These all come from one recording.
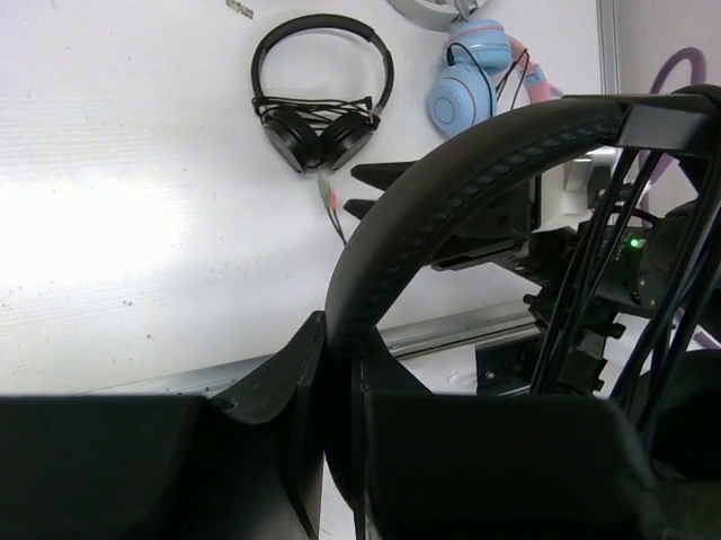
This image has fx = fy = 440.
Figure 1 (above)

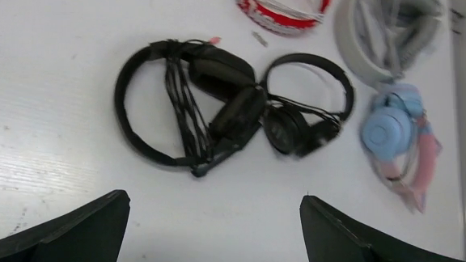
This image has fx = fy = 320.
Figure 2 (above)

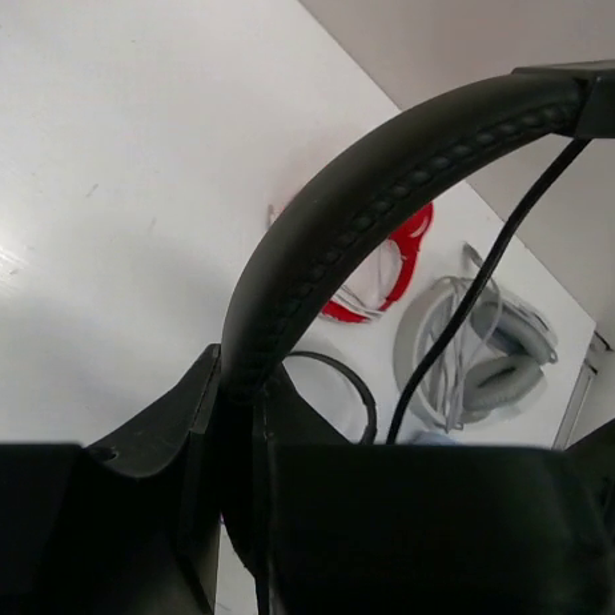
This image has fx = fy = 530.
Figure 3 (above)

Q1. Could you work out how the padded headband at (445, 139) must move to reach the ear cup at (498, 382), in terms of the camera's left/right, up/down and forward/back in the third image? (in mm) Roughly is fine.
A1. right by 272, then down by 134, then forward by 583

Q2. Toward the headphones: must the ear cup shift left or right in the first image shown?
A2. right

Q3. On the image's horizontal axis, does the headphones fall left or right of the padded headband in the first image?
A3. right

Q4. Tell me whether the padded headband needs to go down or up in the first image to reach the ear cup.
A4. down

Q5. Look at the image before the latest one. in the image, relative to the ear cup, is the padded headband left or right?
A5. left

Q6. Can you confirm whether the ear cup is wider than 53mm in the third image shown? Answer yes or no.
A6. Yes

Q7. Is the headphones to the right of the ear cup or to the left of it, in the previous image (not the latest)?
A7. left

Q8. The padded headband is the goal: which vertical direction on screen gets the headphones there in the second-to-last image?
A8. up

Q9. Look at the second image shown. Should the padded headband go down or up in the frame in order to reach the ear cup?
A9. down

